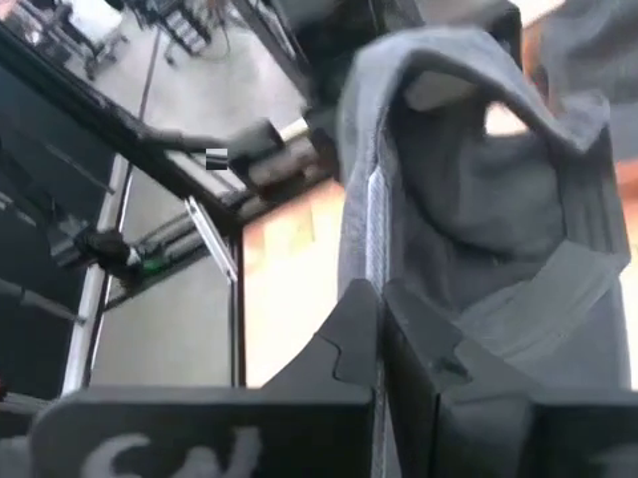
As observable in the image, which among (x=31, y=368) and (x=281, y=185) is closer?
(x=281, y=185)

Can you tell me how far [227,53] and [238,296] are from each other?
10.444ft

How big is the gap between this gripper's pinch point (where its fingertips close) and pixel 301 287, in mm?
536

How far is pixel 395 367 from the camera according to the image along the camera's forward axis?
8.3 centimetres

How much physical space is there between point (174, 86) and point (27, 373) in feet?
8.156

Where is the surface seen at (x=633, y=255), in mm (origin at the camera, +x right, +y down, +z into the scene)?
(308, 16, 410)

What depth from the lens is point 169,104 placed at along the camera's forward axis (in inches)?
138.92

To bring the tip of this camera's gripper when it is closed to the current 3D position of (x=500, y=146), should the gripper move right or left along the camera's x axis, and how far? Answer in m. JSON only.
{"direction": "right", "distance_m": 0.062}

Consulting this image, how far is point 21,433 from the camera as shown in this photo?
1.954m

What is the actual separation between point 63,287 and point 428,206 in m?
3.059

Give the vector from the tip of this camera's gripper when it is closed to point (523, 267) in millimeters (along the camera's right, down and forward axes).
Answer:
(72, -6, 69)

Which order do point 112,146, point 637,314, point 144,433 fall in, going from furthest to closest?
point 112,146 → point 637,314 → point 144,433

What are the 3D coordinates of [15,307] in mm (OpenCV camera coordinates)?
(-1573, 355, 2267)

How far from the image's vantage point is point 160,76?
3.996 metres

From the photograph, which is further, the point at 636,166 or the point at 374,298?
the point at 636,166

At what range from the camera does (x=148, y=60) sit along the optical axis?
13.889ft

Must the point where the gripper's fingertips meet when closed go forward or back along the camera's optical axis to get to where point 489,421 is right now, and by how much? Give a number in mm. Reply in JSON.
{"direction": "back", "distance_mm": 63}

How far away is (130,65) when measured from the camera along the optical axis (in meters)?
4.435

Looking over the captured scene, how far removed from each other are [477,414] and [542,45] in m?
0.515

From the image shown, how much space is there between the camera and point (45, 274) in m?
2.723

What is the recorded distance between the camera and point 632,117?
41.9cm

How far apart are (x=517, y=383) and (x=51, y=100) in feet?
2.093

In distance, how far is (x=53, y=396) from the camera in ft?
7.168

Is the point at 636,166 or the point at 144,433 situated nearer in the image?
the point at 144,433

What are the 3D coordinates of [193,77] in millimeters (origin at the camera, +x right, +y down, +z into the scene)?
(-1028, -1325, 3554)

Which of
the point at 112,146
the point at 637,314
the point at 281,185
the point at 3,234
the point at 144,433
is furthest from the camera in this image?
the point at 3,234

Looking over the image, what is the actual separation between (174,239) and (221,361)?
31.7 cm
